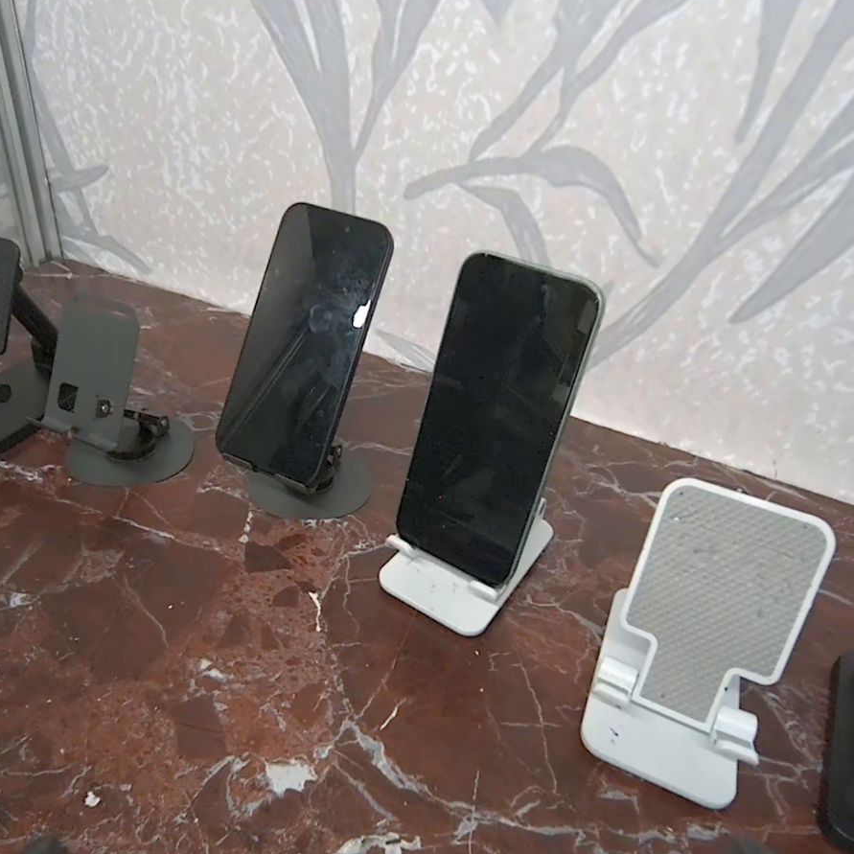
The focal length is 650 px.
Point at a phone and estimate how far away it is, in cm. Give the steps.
Pixel: (520, 312)
Edges: (447, 563), (539, 267)
Span in pixels = √((539 − 447)² + (563 − 267)²) = 310 px
True span ≈ 14.3 cm
Distance from the camera = focal length × true span / span in pixels = 650 × 14.3 / 310 = 30.0 cm
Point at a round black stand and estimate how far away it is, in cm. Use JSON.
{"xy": [348, 492], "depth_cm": 43.2}
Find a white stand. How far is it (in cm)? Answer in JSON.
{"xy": [450, 596], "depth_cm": 35.3}
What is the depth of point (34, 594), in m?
0.341
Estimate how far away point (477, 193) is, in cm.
53.2
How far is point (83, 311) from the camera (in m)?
0.389
